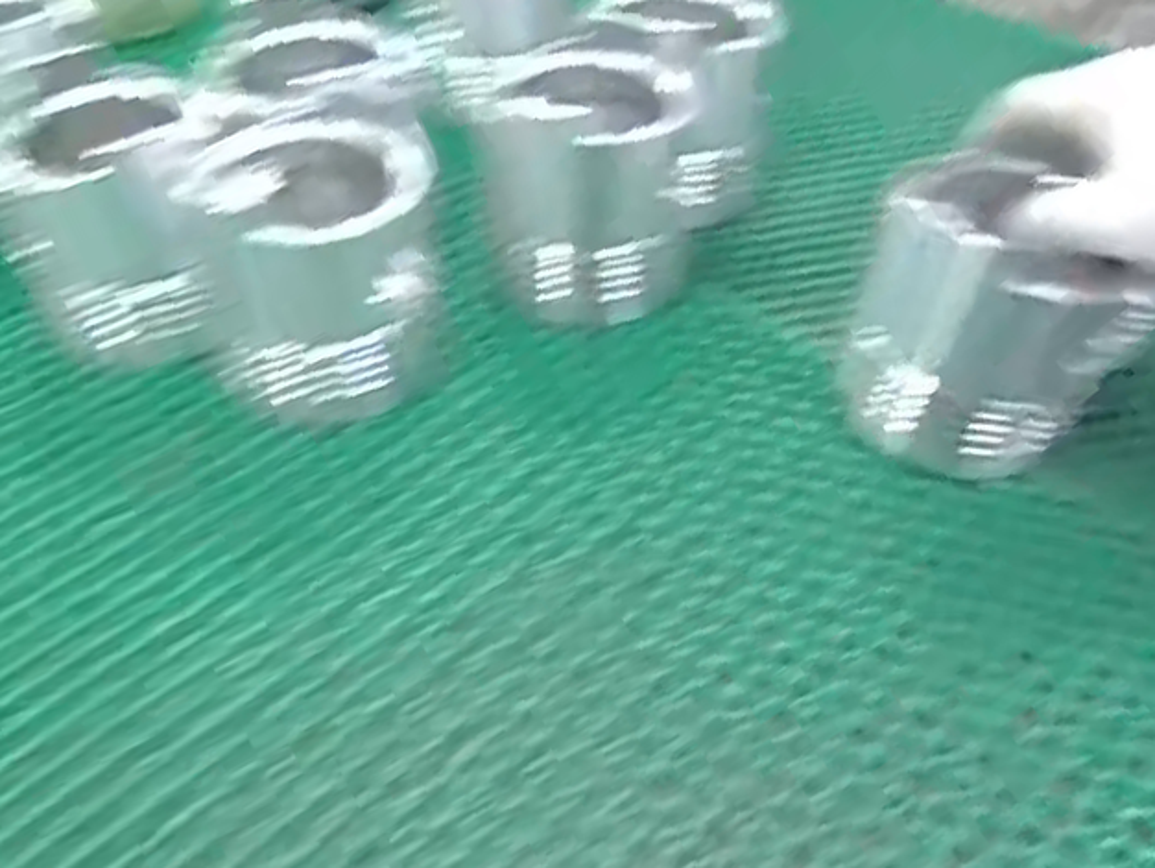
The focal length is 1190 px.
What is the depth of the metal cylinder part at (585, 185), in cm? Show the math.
Edges: (583, 47), (583, 326)
Actual size ≈ 11.6 cm
Size in the image = 326 - 47 = 279 px
Distance = focal length · actual size / size in the image = 1190 · 11.6 / 279 = 49.5 cm
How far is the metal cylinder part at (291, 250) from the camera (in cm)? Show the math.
Edges: (308, 117), (308, 426)
Actual size ≈ 11.7 cm
Size in the image = 426 - 117 = 309 px
Distance = focal length · actual size / size in the image = 1190 · 11.7 / 309 = 45.1 cm
